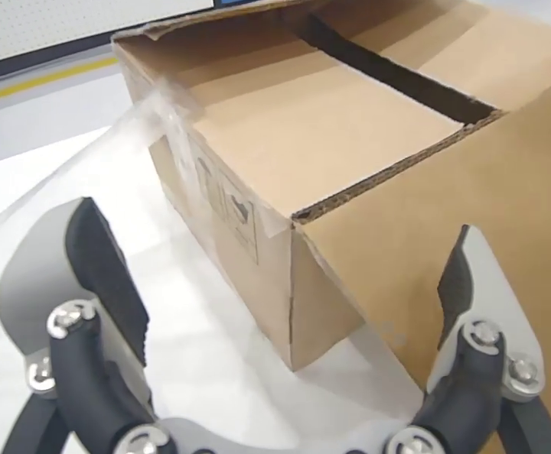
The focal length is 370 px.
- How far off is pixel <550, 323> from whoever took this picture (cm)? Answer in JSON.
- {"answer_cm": 13.5}
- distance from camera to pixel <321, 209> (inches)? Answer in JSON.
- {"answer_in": 5.8}
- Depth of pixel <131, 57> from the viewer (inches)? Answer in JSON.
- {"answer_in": 10.2}
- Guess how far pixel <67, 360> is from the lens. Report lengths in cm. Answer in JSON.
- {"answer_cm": 7.2}
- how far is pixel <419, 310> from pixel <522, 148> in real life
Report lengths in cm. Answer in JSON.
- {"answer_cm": 10.2}
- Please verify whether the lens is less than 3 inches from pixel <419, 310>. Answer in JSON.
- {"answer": false}
